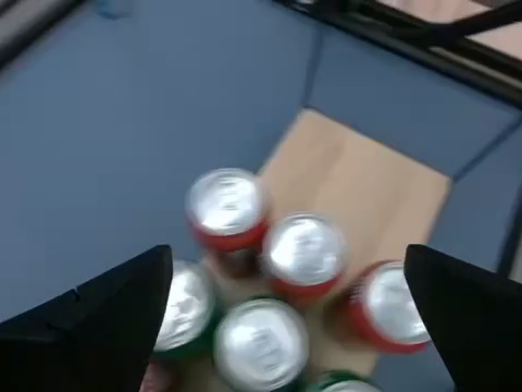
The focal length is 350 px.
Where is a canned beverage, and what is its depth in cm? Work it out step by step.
Position in the image: (261, 338)
Opposite edges: (215, 344), (308, 344)
Apparent span = 308 - 215 = 93 px
True span ≈ 6.1 cm
Depth = focal length × true span / apparent span = 350 × 6.1 / 93 = 23.0 cm
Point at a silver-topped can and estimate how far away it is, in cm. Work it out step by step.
Position in the image: (191, 311)
Opposite edges: (181, 358), (202, 266)
Apparent span = √((202 - 181)² + (358 - 266)²) = 94 px
True span ≈ 6.3 cm
Depth = focal length × true span / apparent span = 350 × 6.3 / 94 = 23.5 cm
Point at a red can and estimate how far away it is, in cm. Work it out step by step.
Position in the image: (305, 248)
Opposite edges: (266, 238), (340, 276)
Apparent span = √((340 - 266)² + (276 - 238)²) = 83 px
True span ≈ 6.0 cm
Depth = focal length × true span / apparent span = 350 × 6.0 / 83 = 25.3 cm
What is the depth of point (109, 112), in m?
0.496
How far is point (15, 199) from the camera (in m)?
0.438
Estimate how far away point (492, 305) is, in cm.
7.2
